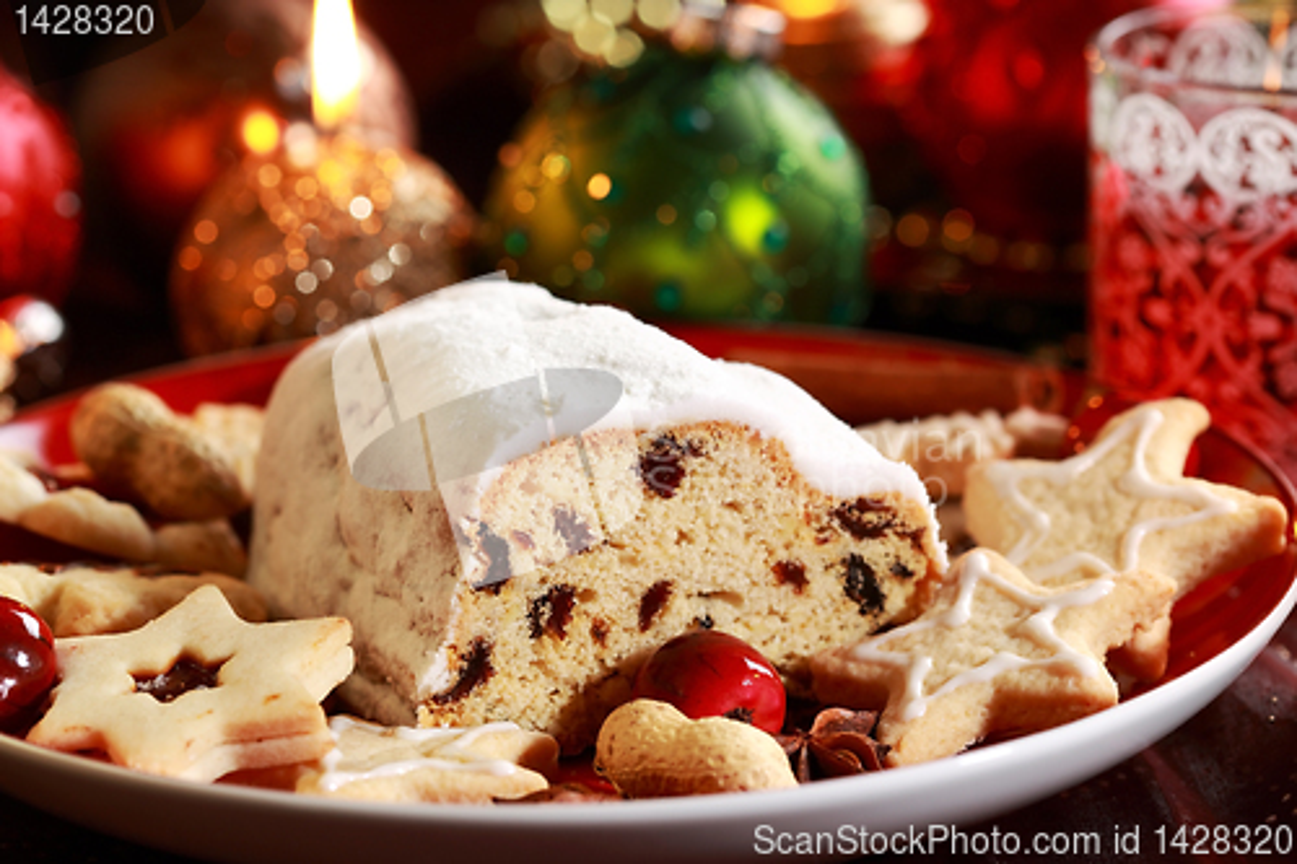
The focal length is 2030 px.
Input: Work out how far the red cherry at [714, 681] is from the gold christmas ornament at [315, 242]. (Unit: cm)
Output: 21.5
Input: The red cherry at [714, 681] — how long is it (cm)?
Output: 2.4
